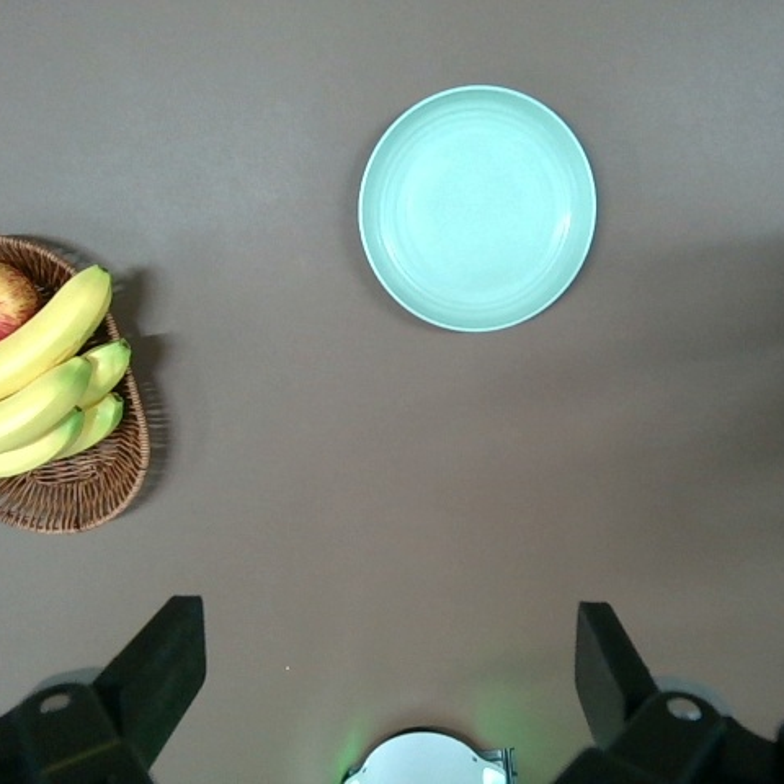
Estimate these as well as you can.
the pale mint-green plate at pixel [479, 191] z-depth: 21 in.
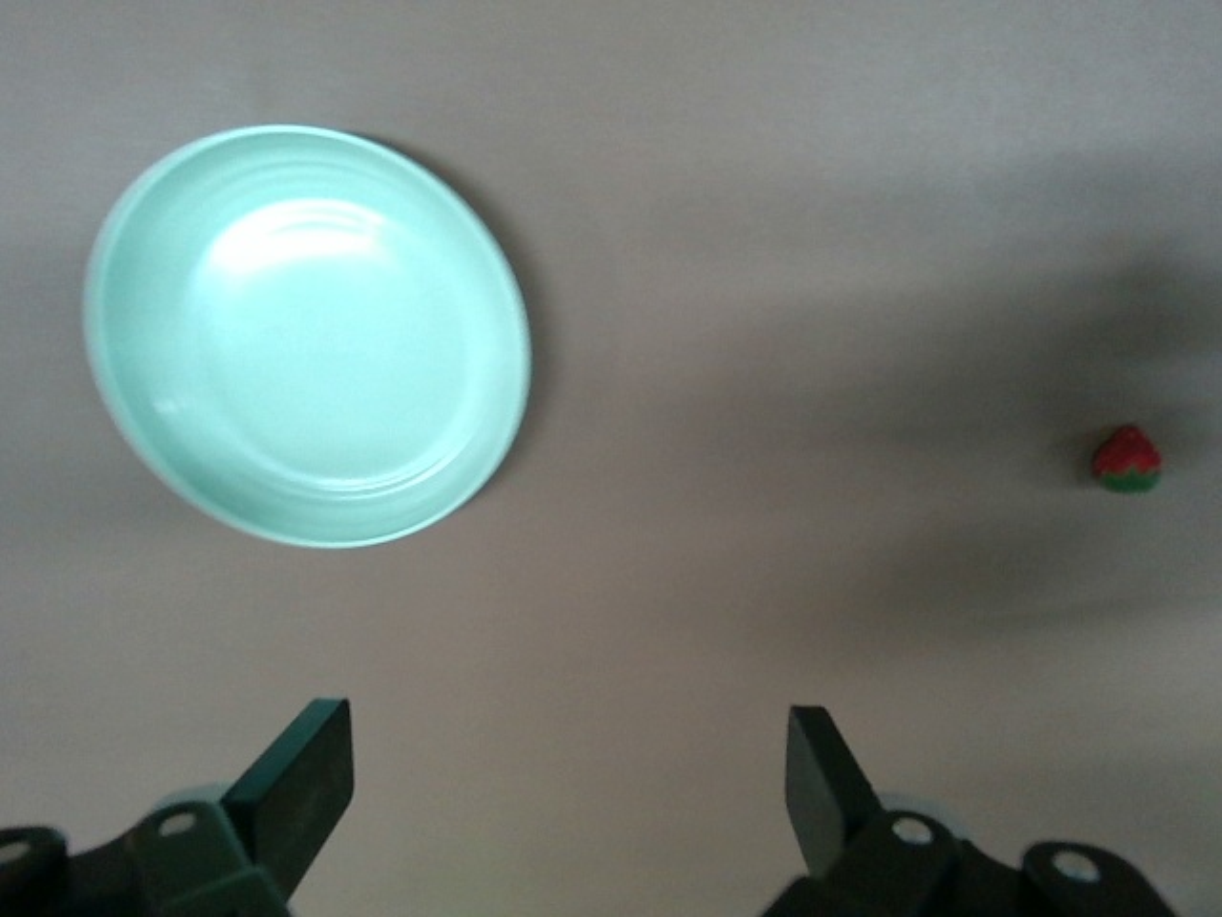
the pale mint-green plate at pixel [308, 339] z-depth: 14 in.
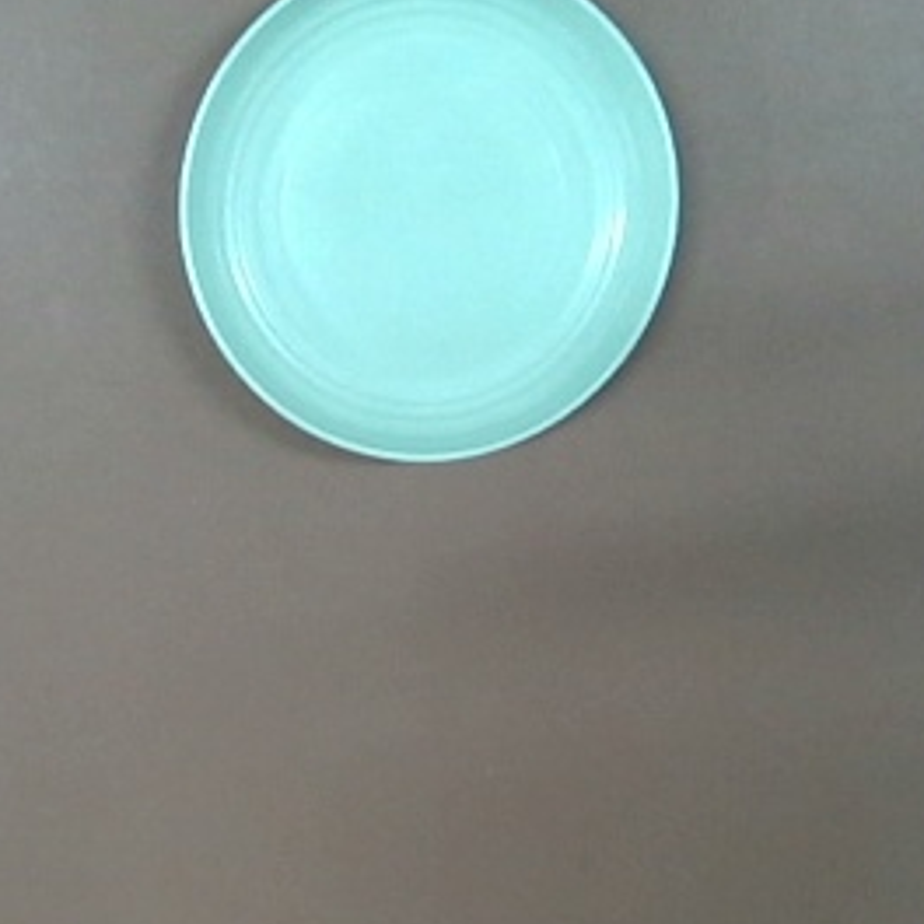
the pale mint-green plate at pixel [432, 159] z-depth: 22 in.
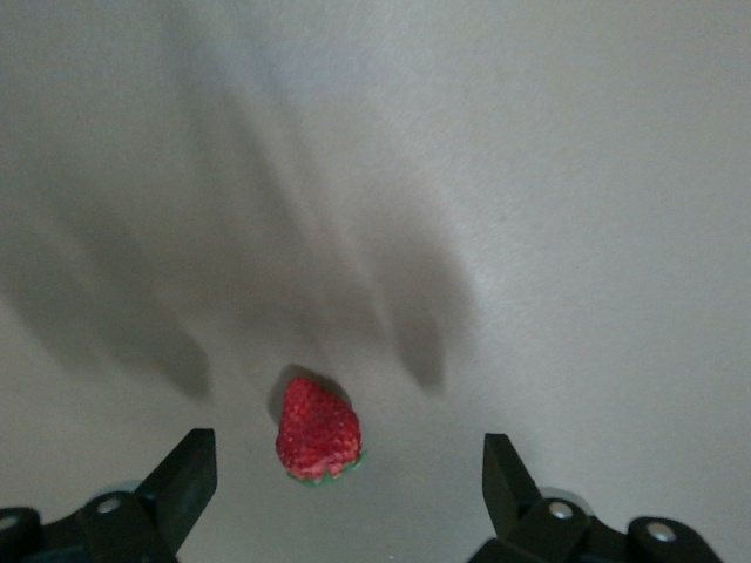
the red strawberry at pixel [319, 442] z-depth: 6 in.
